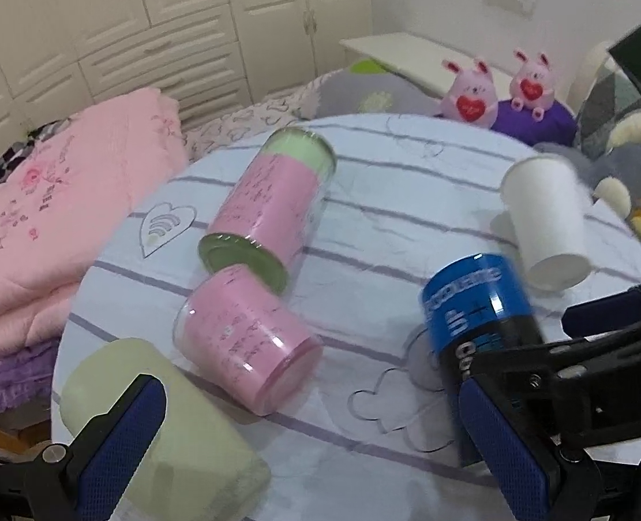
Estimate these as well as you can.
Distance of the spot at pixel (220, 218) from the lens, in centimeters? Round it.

Around 23 centimeters

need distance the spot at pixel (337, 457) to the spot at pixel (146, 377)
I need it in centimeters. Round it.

Around 13 centimeters

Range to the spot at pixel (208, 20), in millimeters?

Around 1393 millimeters

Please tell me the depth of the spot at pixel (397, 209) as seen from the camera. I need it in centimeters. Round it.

Around 30 centimeters

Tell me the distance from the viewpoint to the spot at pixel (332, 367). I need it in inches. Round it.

Around 9 inches

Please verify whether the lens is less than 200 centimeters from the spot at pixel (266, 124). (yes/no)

Yes

